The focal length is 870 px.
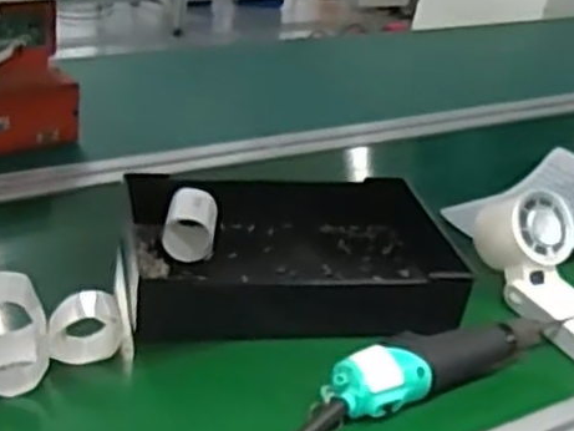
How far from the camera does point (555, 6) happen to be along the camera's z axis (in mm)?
2527

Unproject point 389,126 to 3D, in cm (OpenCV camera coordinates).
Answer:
(11.1, -9.7, 96.2)

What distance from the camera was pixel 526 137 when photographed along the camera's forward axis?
205.8cm

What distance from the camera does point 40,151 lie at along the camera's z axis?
0.835 metres

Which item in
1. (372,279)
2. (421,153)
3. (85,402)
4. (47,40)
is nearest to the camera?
(85,402)

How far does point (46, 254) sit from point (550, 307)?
1.577ft

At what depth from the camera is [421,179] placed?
2.121 meters

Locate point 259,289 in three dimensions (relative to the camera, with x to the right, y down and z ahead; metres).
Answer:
(-0.022, 0.058, 0.679)

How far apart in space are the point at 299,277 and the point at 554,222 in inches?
8.38

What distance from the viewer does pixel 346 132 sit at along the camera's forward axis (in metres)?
0.969

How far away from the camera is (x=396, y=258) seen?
2.457 feet

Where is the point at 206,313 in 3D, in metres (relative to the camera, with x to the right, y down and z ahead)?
(-0.061, 0.074, 0.657)

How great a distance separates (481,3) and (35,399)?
241.7 centimetres

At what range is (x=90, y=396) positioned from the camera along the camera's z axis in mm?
575

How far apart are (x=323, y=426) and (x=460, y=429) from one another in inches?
4.14

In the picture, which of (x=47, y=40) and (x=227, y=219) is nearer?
(x=227, y=219)

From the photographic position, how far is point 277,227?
771 mm

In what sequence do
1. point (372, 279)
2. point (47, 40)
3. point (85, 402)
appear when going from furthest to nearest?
point (47, 40) > point (372, 279) > point (85, 402)

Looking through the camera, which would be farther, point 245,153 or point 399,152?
point 399,152

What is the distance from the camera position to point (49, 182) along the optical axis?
2.643 feet

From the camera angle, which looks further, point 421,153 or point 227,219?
point 421,153

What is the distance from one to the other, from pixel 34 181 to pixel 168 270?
0.641 feet

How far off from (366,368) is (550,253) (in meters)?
0.226
